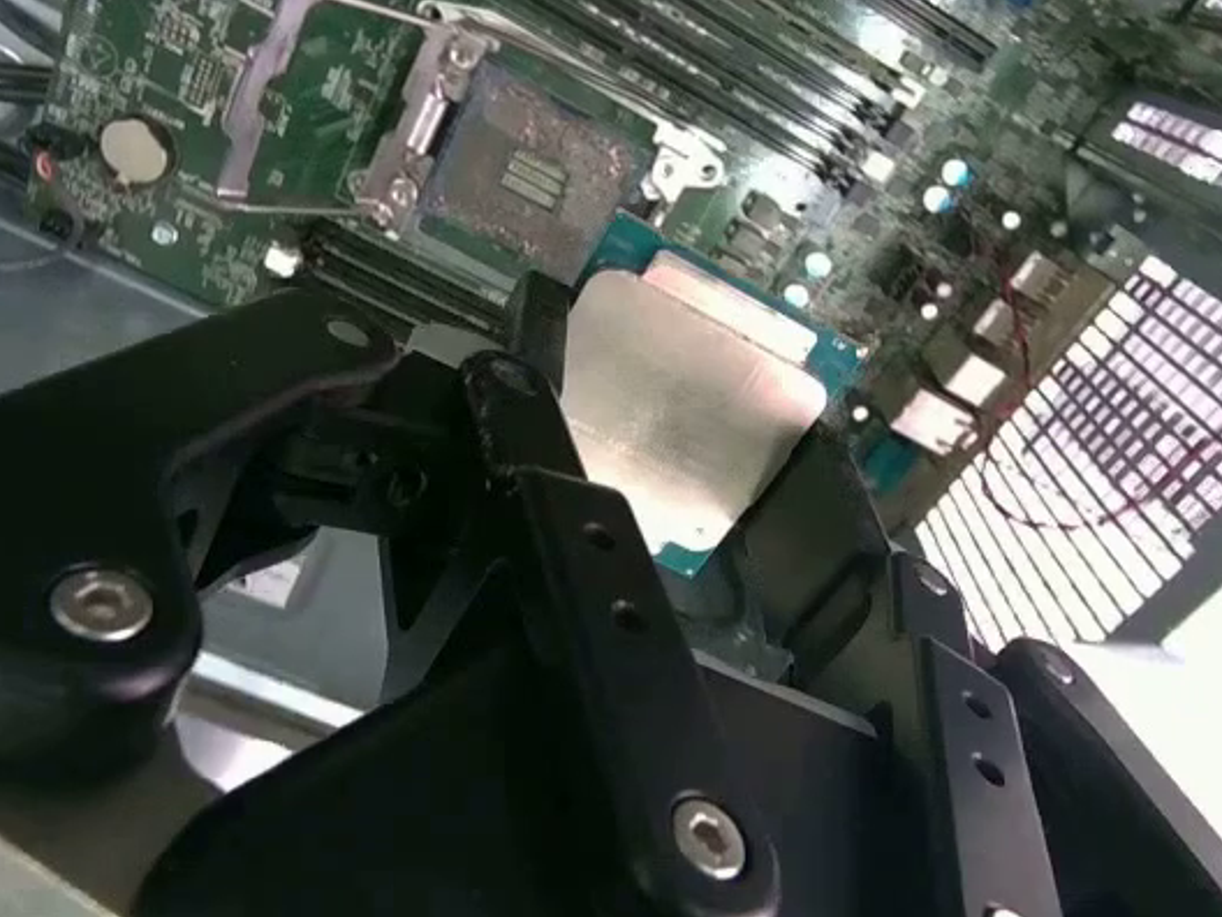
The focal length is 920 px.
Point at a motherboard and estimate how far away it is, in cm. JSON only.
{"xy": [396, 98], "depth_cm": 27.9}
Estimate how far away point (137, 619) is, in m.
0.061
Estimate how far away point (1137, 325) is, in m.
0.254
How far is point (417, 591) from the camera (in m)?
0.104
